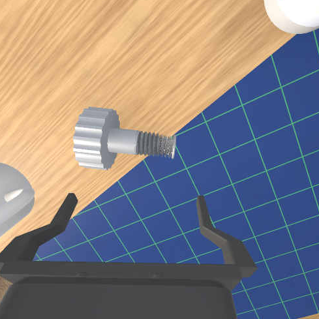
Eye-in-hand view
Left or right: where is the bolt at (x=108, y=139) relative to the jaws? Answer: left
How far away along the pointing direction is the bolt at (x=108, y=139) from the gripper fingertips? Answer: 32mm
